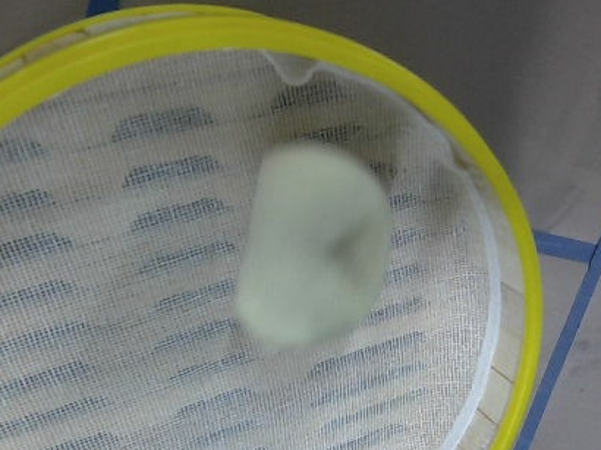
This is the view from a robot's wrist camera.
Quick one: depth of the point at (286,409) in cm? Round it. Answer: 26 centimeters.
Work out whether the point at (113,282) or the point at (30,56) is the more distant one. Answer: The point at (113,282).
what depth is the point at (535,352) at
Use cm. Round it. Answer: 25 centimeters.
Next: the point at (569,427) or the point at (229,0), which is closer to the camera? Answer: The point at (229,0).
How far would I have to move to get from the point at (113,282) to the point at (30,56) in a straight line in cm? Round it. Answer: 7 centimeters.
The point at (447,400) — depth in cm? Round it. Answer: 27 centimeters.
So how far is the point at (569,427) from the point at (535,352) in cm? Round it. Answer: 14 centimeters.
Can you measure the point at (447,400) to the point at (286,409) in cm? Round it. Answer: 7 centimeters.
